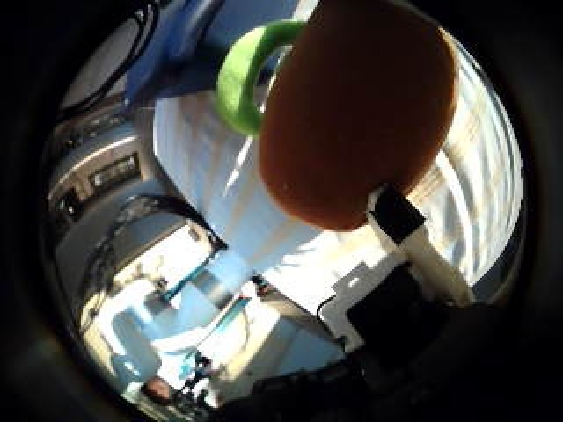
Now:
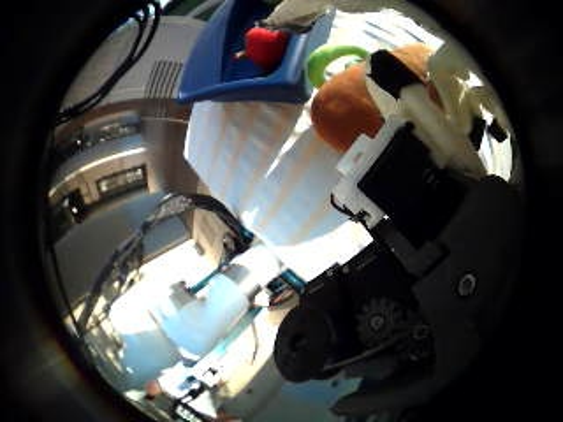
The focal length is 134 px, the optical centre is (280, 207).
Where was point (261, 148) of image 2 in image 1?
[213, 149]
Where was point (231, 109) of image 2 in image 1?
[184, 104]
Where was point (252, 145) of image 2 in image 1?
[204, 146]
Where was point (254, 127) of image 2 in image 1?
[204, 124]
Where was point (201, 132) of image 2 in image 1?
[163, 131]
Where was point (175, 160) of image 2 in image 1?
hidden
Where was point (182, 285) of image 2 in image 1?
[157, 292]
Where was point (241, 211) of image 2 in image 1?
[207, 218]
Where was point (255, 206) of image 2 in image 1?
[218, 215]
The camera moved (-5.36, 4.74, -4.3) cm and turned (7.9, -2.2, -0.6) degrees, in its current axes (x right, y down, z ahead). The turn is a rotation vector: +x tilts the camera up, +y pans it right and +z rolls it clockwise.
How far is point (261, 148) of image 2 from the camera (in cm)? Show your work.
Match in image 1: (213, 149)
Lens distortion: too large to triangulate
Depth by eye ~ 22.5 cm
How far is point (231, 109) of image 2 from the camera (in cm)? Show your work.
Match in image 1: (184, 104)
Lens distortion: too large to triangulate
Depth by eye ~ 22.9 cm
